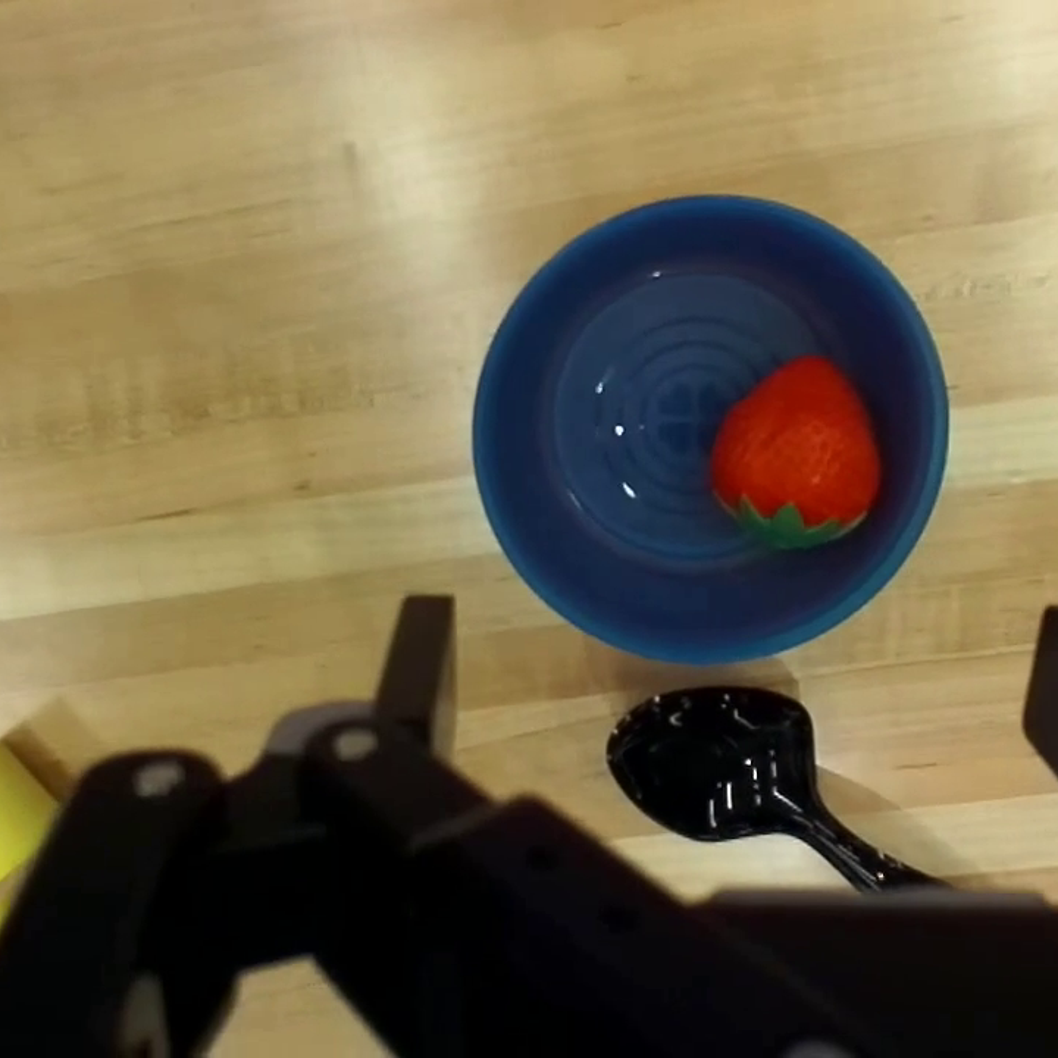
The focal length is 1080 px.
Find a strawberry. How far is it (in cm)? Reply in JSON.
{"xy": [795, 450], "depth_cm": 27.2}
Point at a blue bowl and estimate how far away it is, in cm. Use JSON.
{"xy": [710, 288], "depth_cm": 30.0}
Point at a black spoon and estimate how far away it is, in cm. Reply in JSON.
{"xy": [710, 747], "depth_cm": 32.8}
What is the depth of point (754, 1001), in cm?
7.2
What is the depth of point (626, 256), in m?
0.281
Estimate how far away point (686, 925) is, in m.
0.082
